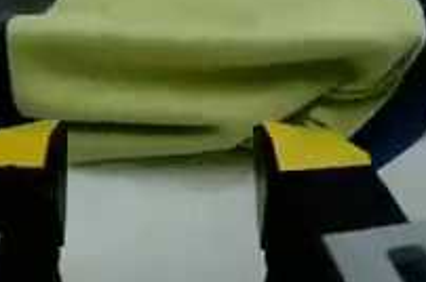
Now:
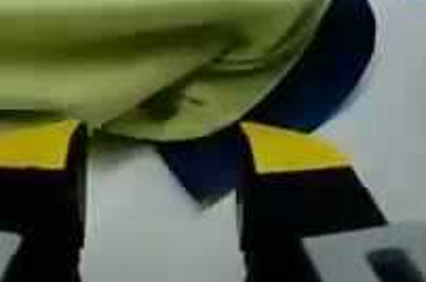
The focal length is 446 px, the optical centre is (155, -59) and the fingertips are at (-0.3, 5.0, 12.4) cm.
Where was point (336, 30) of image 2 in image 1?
[424, 69]
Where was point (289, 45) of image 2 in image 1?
[391, 79]
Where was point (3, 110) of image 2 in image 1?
[151, 126]
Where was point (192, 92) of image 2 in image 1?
[316, 116]
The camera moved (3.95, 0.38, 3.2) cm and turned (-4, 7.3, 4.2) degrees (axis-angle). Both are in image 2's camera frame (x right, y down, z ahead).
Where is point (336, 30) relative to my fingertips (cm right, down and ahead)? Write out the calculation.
In image 1: (424, 69)
Lens distortion: too large to triangulate
Depth by eye ≈ 20.2 cm
Right of the camera ≈ 8.8 cm
Down from the camera ≈ 4.3 cm
From the fingertips = (right, down, depth) - fingertips = (8.8, 4.3, 20.2) - (-0.3, 5.0, 12.4) = (9.1, -0.7, 7.8) cm
If I closed now, would that point be between the fingertips? no
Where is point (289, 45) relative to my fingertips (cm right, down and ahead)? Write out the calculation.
In image 1: (391, 79)
Lens distortion: too large to triangulate
Depth by eye ≈ 17.7 cm
Right of the camera ≈ 5.6 cm
Down from the camera ≈ 4.3 cm
From the fingertips = (right, down, depth) - fingertips = (5.6, 4.3, 17.7) - (-0.3, 5.0, 12.4) = (5.9, -0.7, 5.3) cm
If I closed now, would that point be between the fingertips? no
